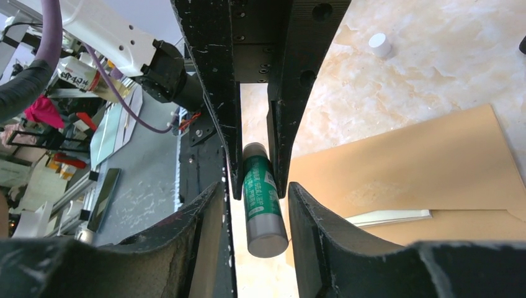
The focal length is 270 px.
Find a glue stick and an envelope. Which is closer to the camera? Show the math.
Glue stick: pixel (267, 240), depth ≈ 12.4 cm
Envelope: pixel (435, 166), depth ≈ 24.4 cm
Comparison: 12.4 < 24.4
Answer: glue stick
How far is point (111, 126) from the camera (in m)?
0.855
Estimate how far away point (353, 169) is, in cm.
29.5
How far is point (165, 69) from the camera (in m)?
0.446
